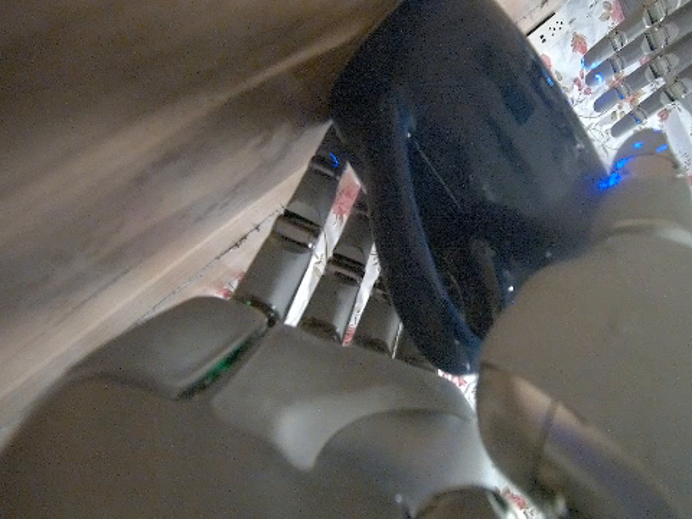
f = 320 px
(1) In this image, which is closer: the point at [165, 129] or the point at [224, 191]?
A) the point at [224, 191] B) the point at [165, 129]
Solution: B
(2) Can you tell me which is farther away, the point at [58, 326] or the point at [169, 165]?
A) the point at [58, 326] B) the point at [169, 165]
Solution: A
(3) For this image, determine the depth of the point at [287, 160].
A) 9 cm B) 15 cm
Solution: B
